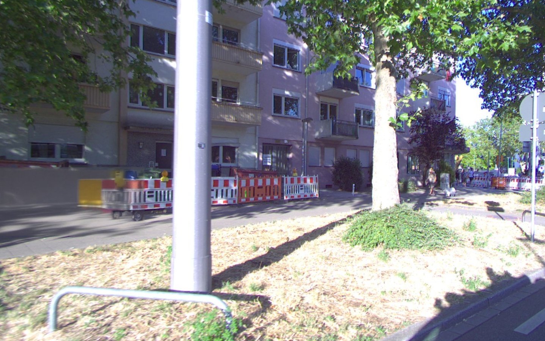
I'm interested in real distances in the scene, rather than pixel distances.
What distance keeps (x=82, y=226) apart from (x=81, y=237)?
1527 millimetres

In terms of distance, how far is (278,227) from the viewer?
8.54m

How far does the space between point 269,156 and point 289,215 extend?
35.0 ft

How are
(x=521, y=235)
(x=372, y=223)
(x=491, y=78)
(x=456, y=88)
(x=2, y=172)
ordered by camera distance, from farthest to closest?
(x=456, y=88) → (x=491, y=78) → (x=2, y=172) → (x=521, y=235) → (x=372, y=223)

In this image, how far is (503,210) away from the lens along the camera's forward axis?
12727mm

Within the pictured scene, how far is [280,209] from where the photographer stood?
12.9 meters

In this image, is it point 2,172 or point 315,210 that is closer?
point 2,172

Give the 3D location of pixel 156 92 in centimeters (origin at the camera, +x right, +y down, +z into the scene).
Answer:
(-533, -346, 1769)

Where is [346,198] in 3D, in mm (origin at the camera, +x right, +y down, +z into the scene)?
(3497, 1251, 17483)

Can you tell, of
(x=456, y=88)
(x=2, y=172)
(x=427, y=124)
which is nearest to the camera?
(x=2, y=172)

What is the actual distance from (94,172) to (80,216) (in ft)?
8.46

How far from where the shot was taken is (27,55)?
6.78 meters

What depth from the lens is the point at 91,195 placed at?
13048mm

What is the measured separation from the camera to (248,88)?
2068 cm

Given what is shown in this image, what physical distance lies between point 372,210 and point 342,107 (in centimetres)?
1886

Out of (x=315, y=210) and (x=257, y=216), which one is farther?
(x=315, y=210)

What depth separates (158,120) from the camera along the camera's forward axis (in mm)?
17703

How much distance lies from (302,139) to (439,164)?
1203 cm

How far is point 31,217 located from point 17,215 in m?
0.76

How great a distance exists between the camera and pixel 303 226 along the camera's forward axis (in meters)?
8.61

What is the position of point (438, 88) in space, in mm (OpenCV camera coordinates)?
(14520, -6882, 32038)

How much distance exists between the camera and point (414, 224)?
6053 millimetres
